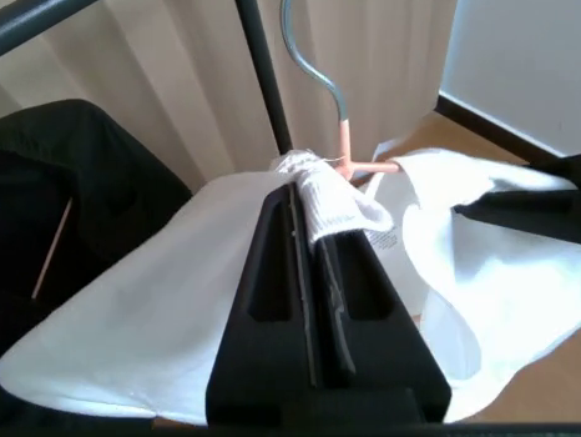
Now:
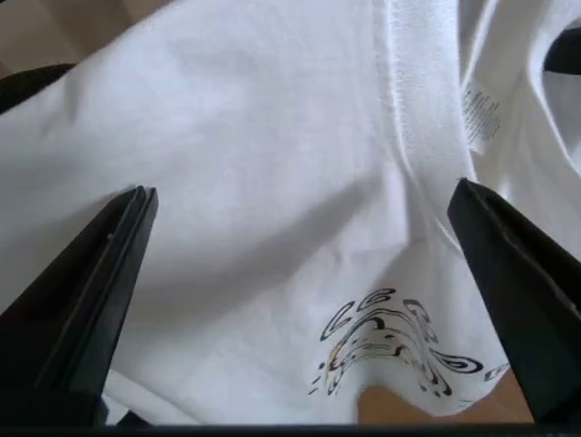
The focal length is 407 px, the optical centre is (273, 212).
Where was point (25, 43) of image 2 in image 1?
[27, 74]
